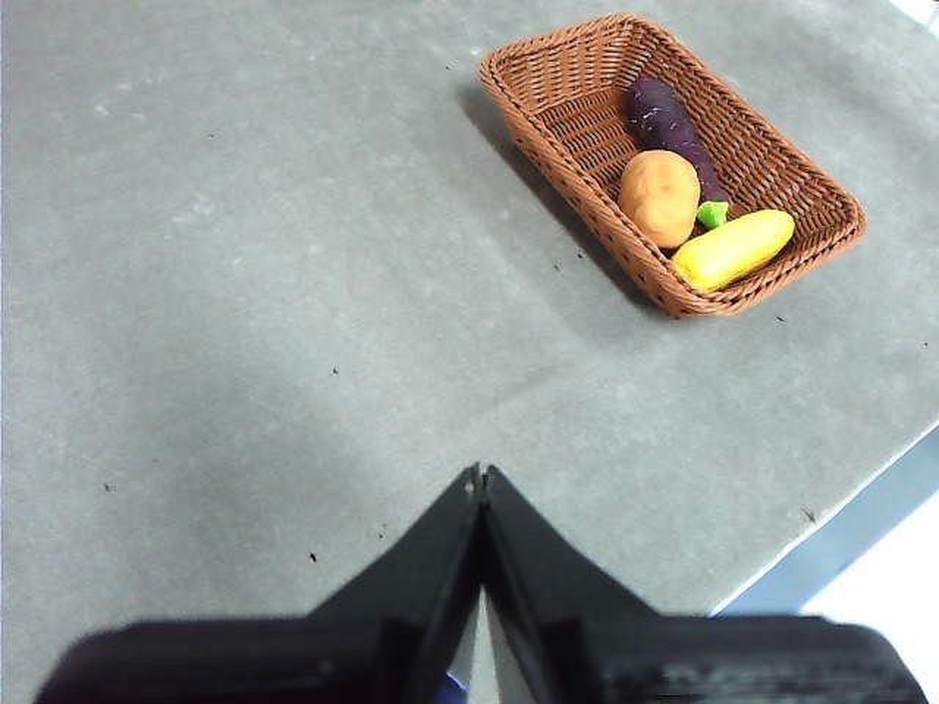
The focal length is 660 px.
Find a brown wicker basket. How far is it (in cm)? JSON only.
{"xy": [587, 123], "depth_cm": 59.2}
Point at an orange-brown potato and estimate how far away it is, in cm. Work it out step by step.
Pixel: (659, 197)
Endpoints: (620, 193), (699, 203)
Size in pixels = √((699 - 620)² + (203 - 193)²) = 80 px
Actual size ≈ 5.8 cm
Depth = focal length · actual size / size in pixels = 660 · 5.8 / 80 = 47.9 cm
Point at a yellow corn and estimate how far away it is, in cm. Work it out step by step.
Pixel: (731, 250)
Endpoints: (723, 223), (748, 273)
Size in pixels = √((748 - 723)² + (273 - 223)²) = 56 px
Actual size ≈ 4.1 cm
Depth = focal length · actual size / size in pixels = 660 · 4.1 / 56 = 48.3 cm
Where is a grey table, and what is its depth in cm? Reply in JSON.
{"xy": [264, 264], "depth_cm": 47.8}
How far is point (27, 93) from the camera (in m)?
0.529
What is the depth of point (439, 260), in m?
0.503
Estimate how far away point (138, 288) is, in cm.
45.2
